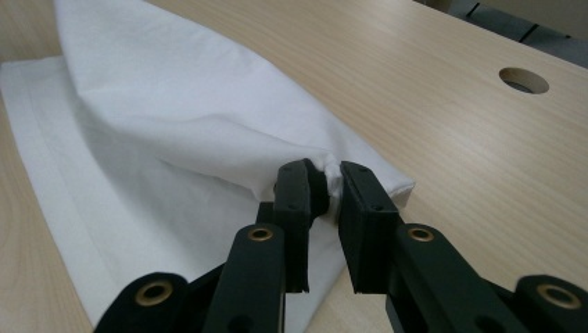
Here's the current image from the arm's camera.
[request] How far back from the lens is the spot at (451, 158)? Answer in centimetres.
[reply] Around 24.5 cm.
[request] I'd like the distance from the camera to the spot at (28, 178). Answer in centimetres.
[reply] Around 21.5 cm.
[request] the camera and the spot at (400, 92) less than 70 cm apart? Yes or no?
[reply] Yes.
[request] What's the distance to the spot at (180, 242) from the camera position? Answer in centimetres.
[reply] Around 18.7 cm.
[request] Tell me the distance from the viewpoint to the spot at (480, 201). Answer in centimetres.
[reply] Around 21.8 cm.
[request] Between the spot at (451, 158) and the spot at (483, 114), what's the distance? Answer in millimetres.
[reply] Around 77 mm.
